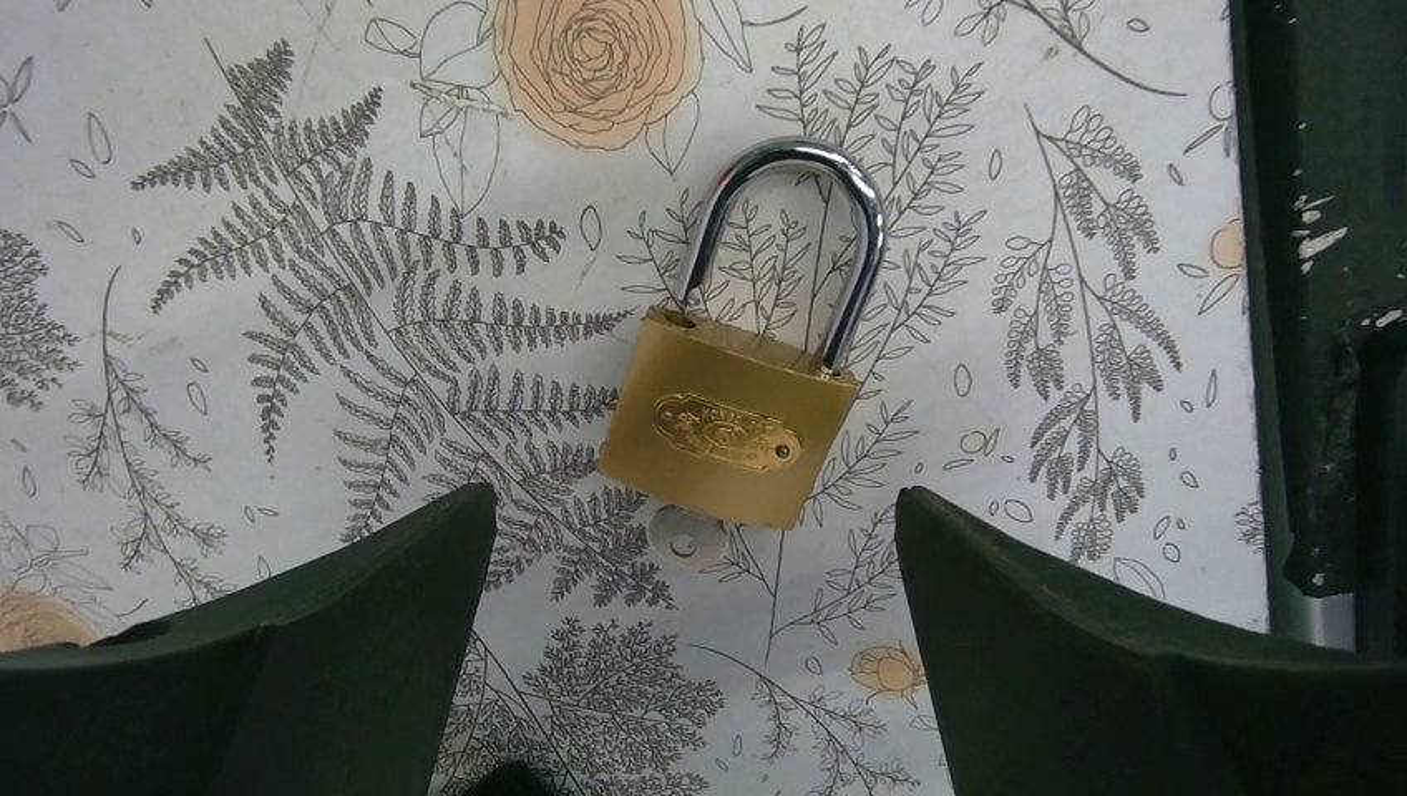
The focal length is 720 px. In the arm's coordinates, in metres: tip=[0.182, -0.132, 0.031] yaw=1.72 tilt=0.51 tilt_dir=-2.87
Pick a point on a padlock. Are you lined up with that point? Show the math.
Padlock: at (735, 398)
Where the gripper would land: (699, 481)
Gap right in the image ≈ 0.008 m
Gap up in the image ≈ 0.019 m
Image right, in the arm's axes = (cos(yaw), sin(yaw)) = (cos(1.72), sin(1.72)) = (-0.149, 0.989)
Image up, in the arm's axes = (-sin(yaw), cos(yaw)) = (-0.989, -0.149)
Move = gap right × image right + gap up × image up = 0.008 × (-0.149, 0.989) + 0.019 × (-0.989, -0.149) = (-0.020, 0.005) m
Goal = tip + move = (0.182, -0.132) + (-0.020, 0.005) = (0.162, -0.127) m
Distance to move = √((-0.020)² + 0.005²) = 0.021 m
Lined up (within 0.02 m)? 0.021 ≥ 0.02, so no
